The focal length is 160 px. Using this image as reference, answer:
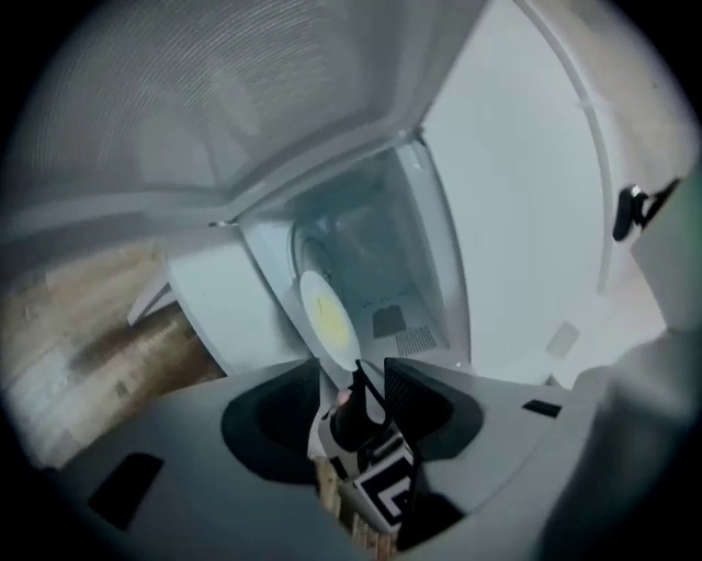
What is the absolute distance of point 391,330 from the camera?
0.33 metres

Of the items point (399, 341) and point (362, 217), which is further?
point (362, 217)

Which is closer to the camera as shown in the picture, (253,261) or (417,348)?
(253,261)

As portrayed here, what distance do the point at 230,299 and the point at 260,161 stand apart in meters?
0.14

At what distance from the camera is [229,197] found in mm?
127

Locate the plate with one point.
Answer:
(327, 315)

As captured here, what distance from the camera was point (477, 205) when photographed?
435mm

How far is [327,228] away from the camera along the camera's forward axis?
40.9cm

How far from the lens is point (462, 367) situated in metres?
0.22

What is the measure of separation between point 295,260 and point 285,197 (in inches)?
3.38

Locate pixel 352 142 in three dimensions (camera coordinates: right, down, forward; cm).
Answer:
(0.0, -11.8, 12.0)

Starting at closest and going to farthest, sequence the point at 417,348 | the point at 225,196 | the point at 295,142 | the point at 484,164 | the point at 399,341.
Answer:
the point at 295,142
the point at 225,196
the point at 417,348
the point at 399,341
the point at 484,164

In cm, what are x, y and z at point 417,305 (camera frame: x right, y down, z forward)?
(14.5, 6.0, 35.8)

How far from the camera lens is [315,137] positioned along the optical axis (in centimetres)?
10.2

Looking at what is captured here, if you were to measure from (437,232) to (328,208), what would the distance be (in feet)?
1.00

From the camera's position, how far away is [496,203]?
42.5cm

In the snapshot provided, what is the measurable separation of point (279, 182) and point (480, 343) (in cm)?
89.9

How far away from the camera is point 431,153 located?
0.13 meters
